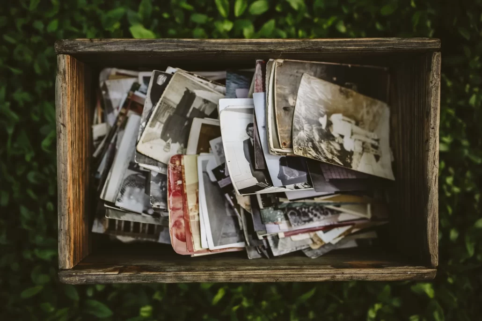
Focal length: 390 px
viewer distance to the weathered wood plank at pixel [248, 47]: 15.6 inches
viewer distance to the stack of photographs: 16.4 inches
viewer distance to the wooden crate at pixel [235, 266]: 16.5 inches
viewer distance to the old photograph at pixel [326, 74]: 17.2 inches
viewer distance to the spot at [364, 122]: 17.7 inches
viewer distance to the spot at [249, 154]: 16.5 inches
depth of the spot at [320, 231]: 18.0 inches
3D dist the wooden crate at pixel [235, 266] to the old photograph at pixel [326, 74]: 9.2 inches
